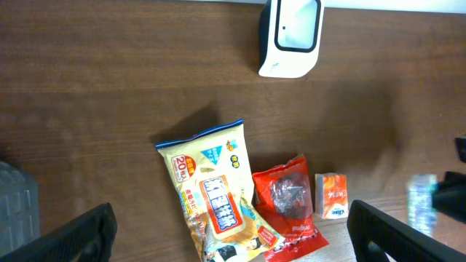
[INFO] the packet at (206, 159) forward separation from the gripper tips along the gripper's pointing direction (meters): 0.227
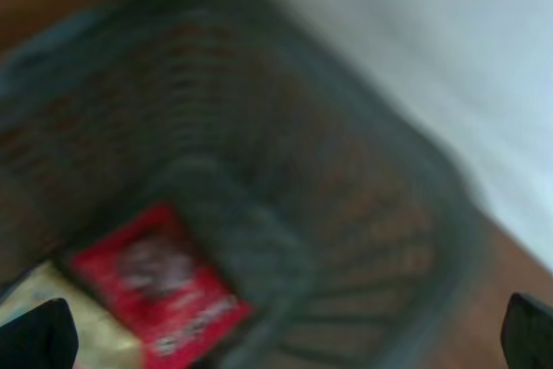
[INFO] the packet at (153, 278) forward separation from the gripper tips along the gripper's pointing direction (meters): 0.283
